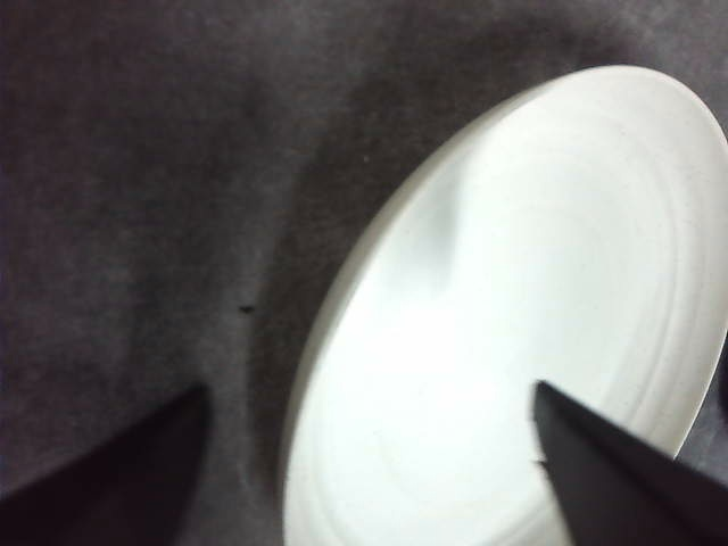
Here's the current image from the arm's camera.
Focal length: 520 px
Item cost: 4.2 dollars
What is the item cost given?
The item cost is 4.2 dollars.
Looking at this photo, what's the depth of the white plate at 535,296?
The depth is 17.7 cm.
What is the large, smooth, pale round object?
A white plate
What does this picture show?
A shallow white dish lies on a dark grey surface, with the dark, blurry tips of a gripper at the bottom of the view.
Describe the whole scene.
A white plate with a raised rim rests on a dark, mottled surface and runs past the edge of the view. Two dark, out-of-focus gripper fingers reach in from the lower corners, and the one on the right overlaps the plate.
